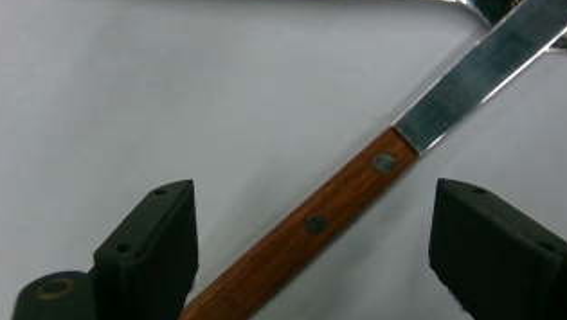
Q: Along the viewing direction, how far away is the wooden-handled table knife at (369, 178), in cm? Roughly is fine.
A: 12 centimetres
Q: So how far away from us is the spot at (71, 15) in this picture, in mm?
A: 135 millimetres
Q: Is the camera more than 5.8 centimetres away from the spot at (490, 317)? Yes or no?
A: yes
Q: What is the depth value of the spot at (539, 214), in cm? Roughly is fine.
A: 12 centimetres
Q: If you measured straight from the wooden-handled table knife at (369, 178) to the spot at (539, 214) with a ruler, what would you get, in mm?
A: 56 millimetres
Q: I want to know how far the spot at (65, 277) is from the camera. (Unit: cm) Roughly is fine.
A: 6 centimetres
